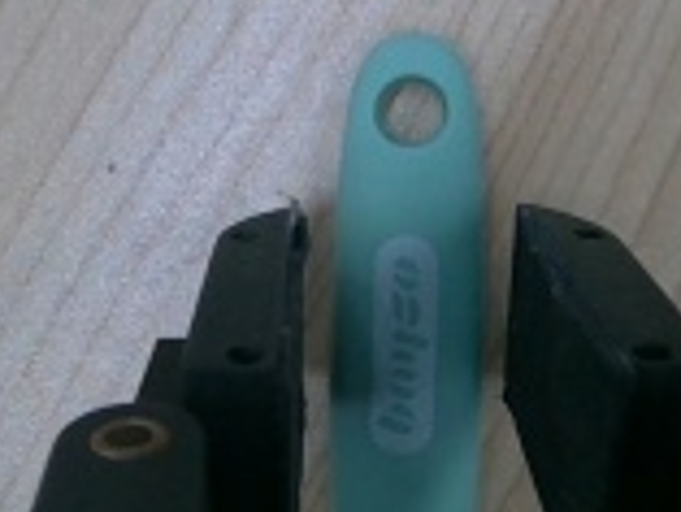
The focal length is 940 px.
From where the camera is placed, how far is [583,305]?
0.252 ft

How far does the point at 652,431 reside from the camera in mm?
71

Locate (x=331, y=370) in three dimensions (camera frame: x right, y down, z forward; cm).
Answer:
(-0.1, 1.1, 9.5)

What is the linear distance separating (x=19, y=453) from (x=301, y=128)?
0.173 ft

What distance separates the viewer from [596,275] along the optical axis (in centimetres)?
8.0

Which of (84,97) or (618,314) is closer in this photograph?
(618,314)

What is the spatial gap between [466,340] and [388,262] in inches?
0.43

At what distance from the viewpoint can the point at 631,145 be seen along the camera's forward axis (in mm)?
105

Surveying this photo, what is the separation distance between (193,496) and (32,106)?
63 mm

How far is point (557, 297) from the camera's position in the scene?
0.261ft

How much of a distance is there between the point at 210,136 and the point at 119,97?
0.038 feet

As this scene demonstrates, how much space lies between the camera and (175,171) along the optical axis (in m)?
0.11

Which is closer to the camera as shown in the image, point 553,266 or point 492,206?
point 553,266

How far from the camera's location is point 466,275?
98 millimetres

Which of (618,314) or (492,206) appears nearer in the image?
(618,314)

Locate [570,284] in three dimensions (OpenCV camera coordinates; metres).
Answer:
(0.019, 0.002, 0.080)

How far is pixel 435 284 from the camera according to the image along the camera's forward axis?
9.6 centimetres

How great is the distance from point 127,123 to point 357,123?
0.089ft

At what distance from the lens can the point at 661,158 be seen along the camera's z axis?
0.344ft

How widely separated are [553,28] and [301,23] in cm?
2.8

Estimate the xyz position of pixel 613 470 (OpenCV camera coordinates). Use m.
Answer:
(0.021, 0.016, 0.072)
